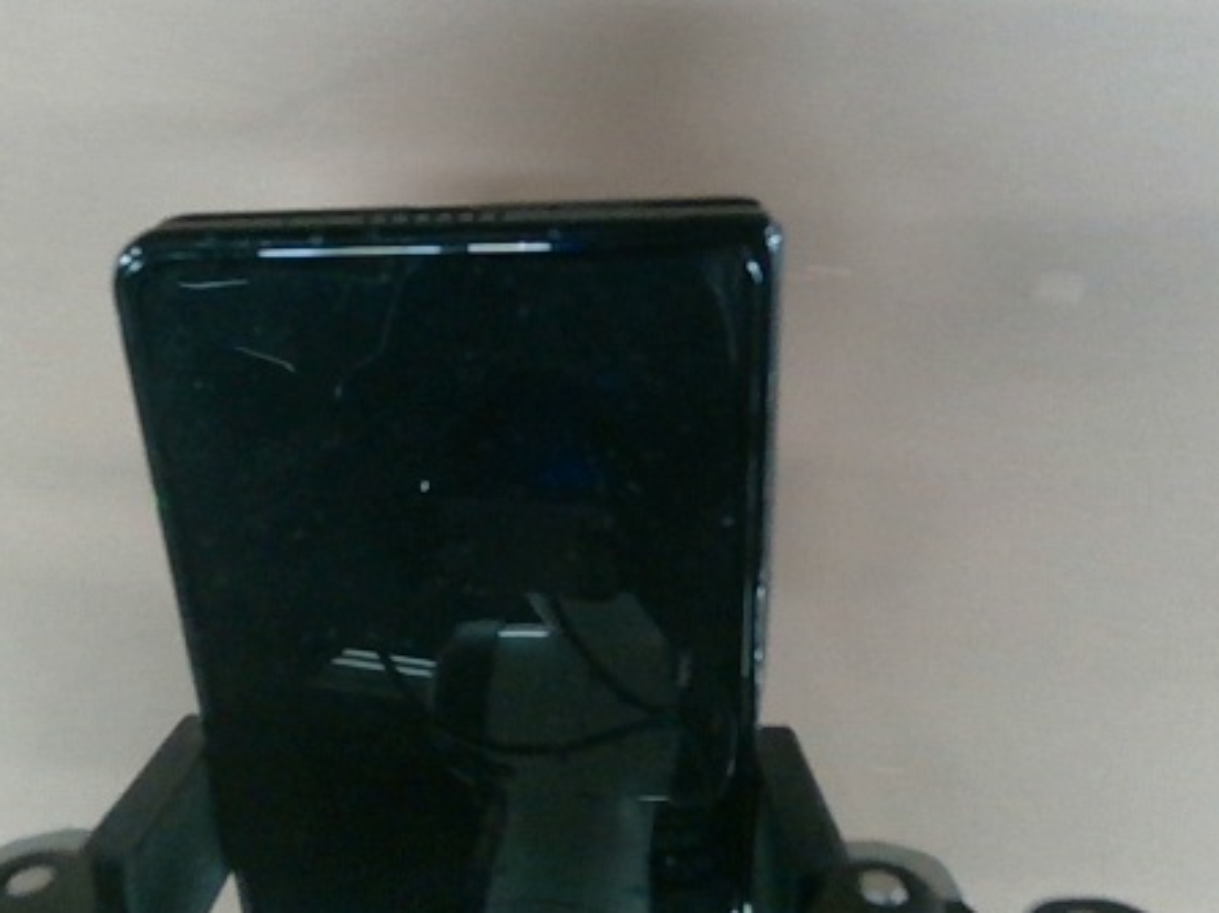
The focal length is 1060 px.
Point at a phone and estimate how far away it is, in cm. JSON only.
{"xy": [460, 444], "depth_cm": 11.5}
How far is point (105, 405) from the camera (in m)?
0.22
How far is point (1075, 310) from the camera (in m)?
0.20
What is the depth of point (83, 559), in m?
0.24
